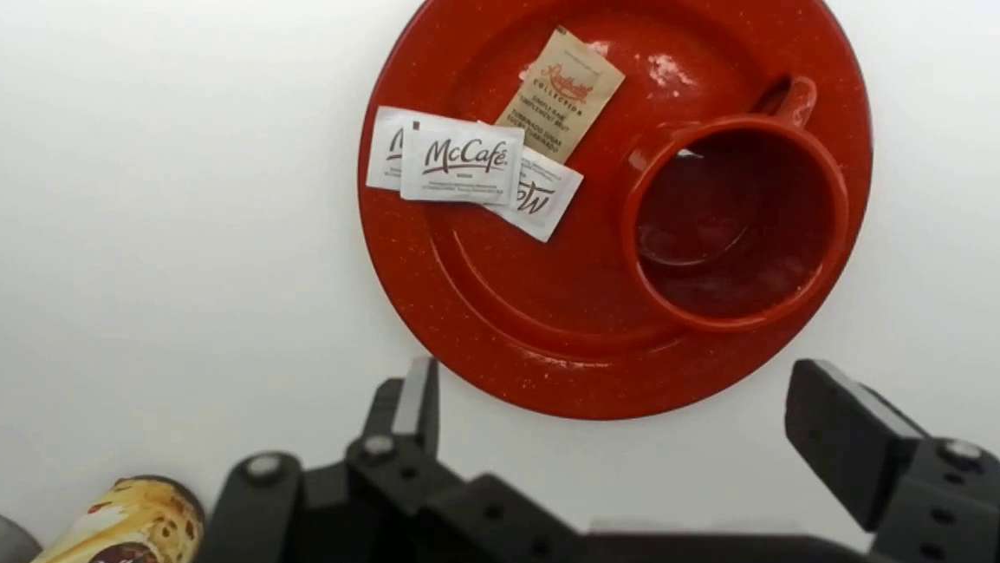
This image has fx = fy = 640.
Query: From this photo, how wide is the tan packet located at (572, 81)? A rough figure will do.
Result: Approximately 4 cm.
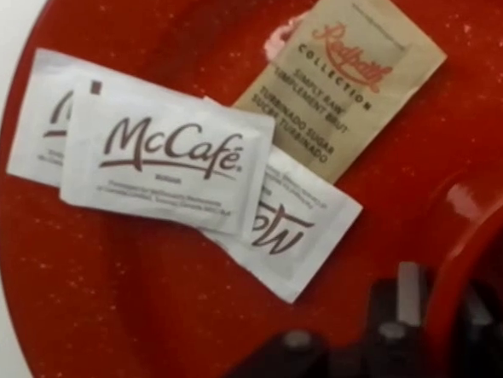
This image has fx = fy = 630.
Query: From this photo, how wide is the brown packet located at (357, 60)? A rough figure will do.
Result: Approximately 6 cm.
